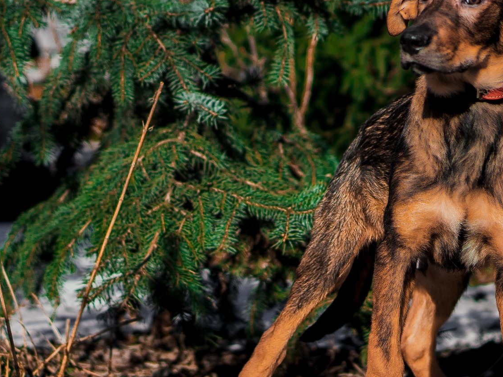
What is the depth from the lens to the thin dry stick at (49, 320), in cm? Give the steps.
Edges: (31, 293), (64, 344)
Actual size parallel to the image plane ≈ 27.5 cm
Size in the image = √((64 - 31)² + (344 - 293)²) = 61 px
Focal length ≈ 740 px
Distance = focal length · actual size / size in the image = 740 · 27.5 / 61 = 333.6 cm
